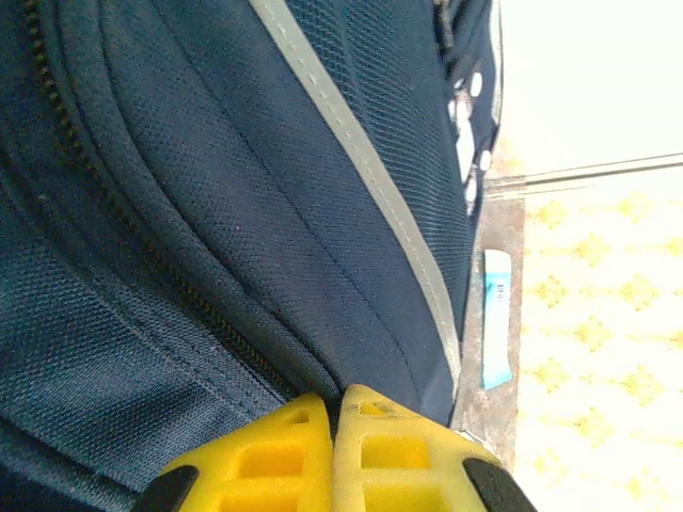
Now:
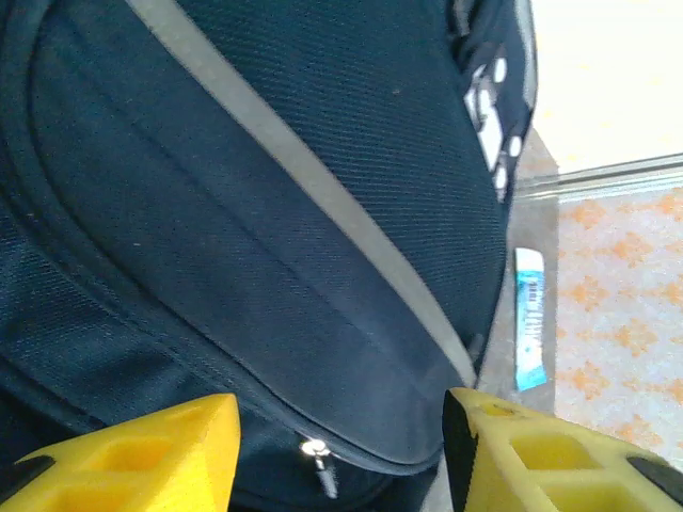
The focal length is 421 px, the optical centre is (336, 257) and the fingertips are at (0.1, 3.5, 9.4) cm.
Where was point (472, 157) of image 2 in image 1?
[452, 166]
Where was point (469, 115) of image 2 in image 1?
[450, 124]
